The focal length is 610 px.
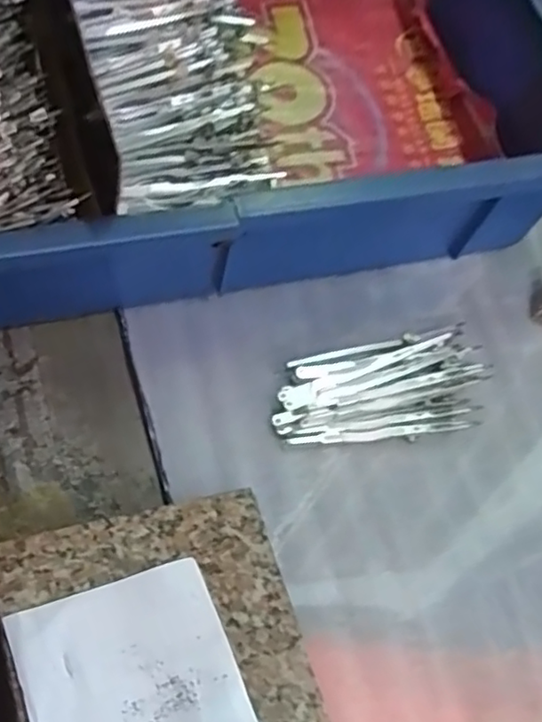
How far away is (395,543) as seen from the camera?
0.334m

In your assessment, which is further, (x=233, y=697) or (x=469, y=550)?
(x=469, y=550)

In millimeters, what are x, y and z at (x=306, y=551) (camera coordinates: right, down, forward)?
(19, 102, 321)

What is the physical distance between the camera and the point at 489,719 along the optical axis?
293 millimetres

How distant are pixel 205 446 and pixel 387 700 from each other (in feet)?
0.524

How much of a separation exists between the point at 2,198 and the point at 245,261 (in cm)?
13.3

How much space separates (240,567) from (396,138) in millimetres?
329

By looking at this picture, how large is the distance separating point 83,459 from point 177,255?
4.60 inches

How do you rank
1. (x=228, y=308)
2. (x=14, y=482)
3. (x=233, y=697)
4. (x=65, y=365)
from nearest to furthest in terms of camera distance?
(x=233, y=697)
(x=14, y=482)
(x=65, y=365)
(x=228, y=308)

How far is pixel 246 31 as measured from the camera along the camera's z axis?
18.79 inches

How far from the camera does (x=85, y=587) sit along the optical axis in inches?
10.11

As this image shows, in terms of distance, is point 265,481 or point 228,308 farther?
point 228,308

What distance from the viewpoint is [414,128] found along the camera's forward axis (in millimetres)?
501

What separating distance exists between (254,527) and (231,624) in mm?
49

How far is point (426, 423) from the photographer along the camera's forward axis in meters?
0.373

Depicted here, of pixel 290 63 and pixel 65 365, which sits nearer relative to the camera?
pixel 65 365

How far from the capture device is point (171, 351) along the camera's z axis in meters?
0.366

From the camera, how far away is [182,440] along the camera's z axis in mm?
338

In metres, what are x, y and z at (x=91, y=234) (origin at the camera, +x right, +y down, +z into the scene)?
(-0.088, -0.057, 0.307)

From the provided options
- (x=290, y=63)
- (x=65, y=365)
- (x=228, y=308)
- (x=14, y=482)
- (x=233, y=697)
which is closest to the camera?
(x=233, y=697)

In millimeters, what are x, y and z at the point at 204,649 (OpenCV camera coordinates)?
(-27, 128, 251)

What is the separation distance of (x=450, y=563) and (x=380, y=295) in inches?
6.80

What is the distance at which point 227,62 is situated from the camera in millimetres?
450
